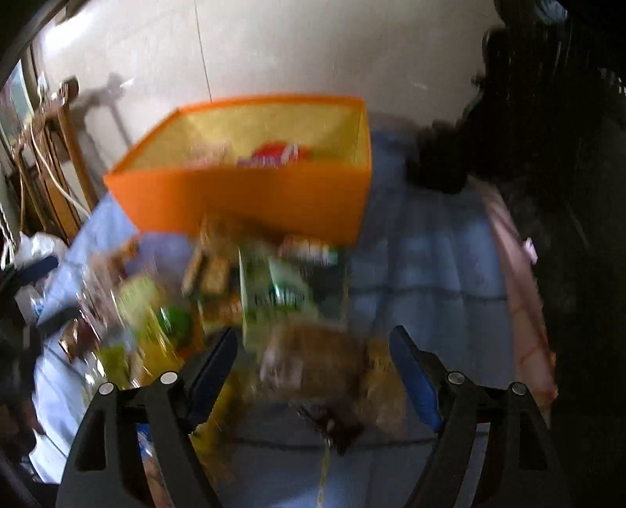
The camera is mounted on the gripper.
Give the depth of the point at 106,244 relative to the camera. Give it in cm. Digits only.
29.5
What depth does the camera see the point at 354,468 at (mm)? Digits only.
156
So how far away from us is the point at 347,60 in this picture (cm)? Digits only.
27.2
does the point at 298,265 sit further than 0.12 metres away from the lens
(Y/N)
Y
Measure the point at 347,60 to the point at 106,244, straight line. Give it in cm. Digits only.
49.1
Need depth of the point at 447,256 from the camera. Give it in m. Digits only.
0.280
